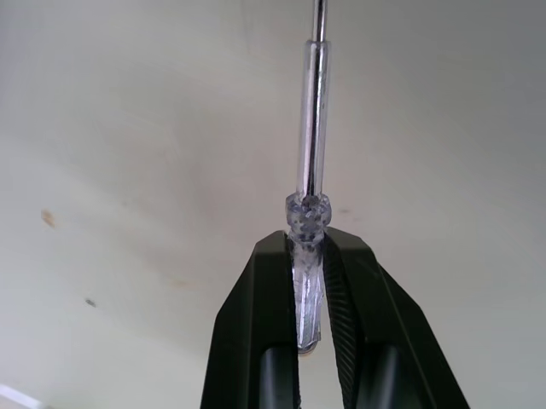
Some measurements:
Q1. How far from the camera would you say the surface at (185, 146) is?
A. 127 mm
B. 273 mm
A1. A. 127 mm

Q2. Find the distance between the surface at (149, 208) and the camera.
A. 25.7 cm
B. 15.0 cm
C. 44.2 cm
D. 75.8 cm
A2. B. 15.0 cm

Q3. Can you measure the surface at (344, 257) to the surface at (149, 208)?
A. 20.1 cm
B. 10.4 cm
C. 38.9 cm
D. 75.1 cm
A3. B. 10.4 cm

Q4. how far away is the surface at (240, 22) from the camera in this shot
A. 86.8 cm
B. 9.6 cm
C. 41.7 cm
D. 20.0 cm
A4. B. 9.6 cm

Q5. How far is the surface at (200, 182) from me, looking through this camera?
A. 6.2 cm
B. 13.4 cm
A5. B. 13.4 cm

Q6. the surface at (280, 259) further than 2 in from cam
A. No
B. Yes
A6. B. Yes

